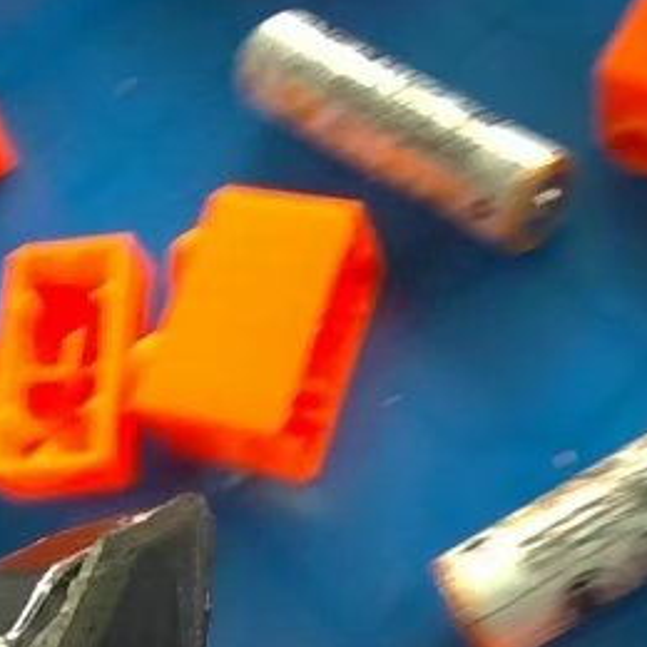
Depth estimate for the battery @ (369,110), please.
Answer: The camera is 13.3 centimeters from the battery @ (369,110).
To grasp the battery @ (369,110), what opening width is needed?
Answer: I'd put it at 1.5 centimeters.
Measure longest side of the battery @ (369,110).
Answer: Around 5.0 centimeters, longest side.
